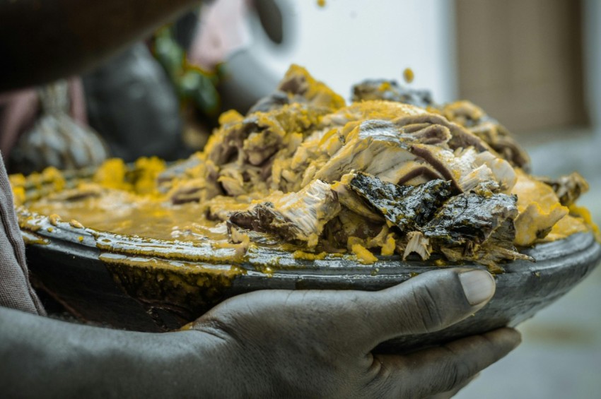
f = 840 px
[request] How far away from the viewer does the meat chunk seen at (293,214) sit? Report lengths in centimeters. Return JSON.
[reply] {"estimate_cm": 46}
